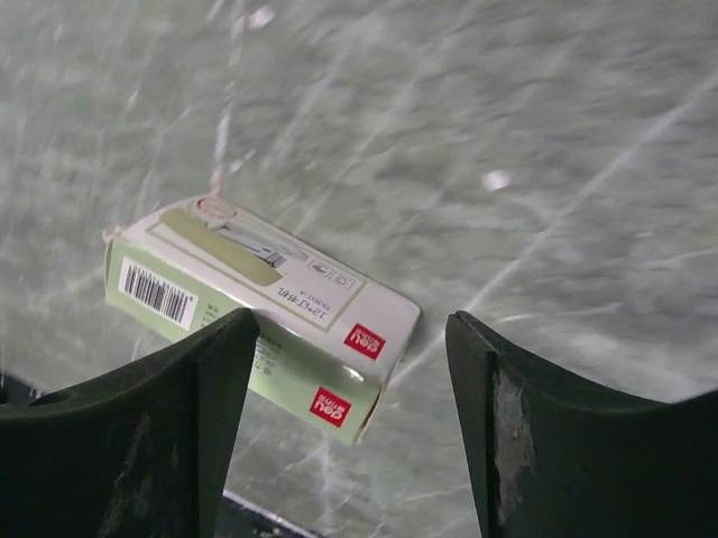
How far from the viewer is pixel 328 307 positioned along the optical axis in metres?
0.17

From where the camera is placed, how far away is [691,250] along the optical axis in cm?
15.3

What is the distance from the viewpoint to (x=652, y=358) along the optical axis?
169 mm

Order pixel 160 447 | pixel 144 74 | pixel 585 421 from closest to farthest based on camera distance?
pixel 585 421, pixel 160 447, pixel 144 74

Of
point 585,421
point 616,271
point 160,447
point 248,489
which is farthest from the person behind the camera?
point 248,489

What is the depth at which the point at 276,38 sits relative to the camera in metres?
0.17

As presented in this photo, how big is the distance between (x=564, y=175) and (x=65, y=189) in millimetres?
242

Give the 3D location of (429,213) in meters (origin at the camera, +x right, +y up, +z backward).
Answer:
(0.025, 0.021, -0.177)

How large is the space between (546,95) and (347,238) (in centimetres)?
9.4

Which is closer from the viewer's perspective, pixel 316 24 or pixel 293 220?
pixel 316 24

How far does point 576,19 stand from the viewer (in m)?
0.14

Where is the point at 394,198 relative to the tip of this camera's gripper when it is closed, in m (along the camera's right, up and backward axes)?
(0.014, 0.044, -0.030)

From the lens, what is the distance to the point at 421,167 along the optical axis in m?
0.17

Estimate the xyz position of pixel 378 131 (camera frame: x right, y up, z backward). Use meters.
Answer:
(0.004, 0.053, -0.173)

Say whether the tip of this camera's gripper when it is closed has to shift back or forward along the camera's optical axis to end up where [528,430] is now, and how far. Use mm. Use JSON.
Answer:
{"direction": "back", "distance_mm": 76}

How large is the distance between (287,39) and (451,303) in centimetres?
12.5

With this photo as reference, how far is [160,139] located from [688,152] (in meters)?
0.21

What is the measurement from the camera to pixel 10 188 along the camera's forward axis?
243 millimetres

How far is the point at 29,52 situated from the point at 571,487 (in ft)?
0.91

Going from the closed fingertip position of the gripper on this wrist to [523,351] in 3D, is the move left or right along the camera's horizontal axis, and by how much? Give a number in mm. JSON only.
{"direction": "right", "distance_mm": 40}

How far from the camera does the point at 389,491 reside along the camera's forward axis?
23.0 cm

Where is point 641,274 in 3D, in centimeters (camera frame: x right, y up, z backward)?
(10.1, -0.3, -16.1)

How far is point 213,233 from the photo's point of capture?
0.18m

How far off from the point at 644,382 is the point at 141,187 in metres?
0.24

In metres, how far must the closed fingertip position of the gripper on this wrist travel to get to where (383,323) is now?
0.02

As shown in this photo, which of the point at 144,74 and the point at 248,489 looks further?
the point at 248,489

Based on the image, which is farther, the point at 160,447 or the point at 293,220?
the point at 293,220
